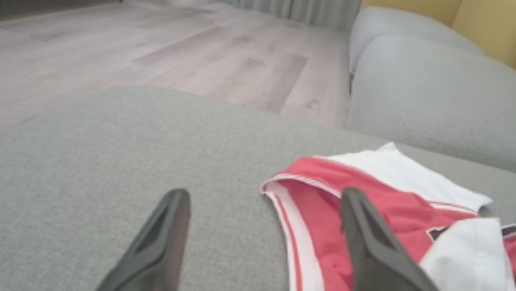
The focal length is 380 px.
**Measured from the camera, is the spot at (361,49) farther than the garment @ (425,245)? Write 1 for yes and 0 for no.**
1

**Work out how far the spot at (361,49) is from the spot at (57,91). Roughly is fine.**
around 130 centimeters

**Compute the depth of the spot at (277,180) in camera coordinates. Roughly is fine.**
around 33 centimeters

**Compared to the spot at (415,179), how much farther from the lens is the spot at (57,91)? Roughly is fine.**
around 95 centimeters

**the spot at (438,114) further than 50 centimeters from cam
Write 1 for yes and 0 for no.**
1

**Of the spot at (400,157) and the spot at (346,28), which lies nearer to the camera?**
the spot at (400,157)

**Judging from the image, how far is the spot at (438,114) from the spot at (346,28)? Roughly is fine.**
around 318 centimeters

